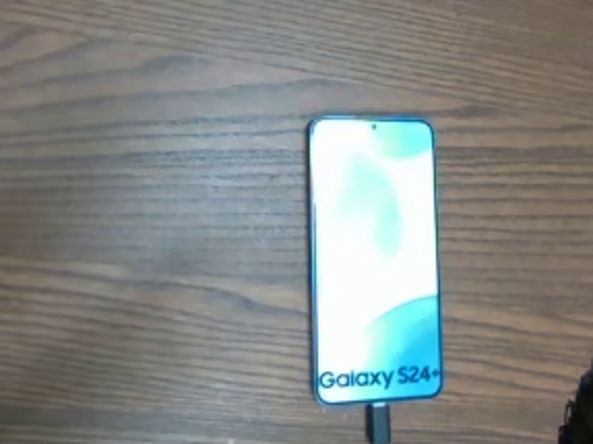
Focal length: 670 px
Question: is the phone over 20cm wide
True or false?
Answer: false

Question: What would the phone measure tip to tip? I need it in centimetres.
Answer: 15.6cm

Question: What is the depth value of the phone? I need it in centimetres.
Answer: 37.0cm

